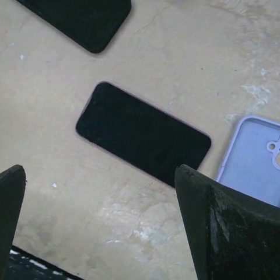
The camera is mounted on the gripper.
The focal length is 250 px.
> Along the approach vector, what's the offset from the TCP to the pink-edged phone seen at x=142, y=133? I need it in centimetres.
Approximately 10.8 cm.
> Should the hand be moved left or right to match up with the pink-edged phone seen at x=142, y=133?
Right.
